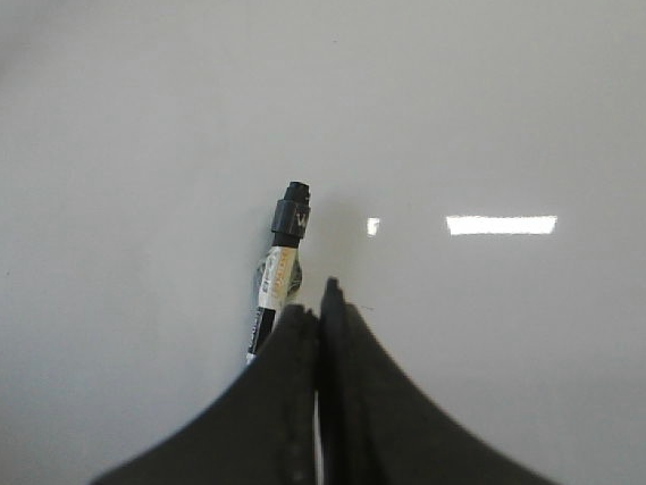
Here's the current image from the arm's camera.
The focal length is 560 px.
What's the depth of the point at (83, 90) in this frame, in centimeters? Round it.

38 cm

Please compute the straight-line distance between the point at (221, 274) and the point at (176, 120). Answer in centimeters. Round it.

11 cm

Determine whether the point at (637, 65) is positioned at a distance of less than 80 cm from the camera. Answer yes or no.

yes

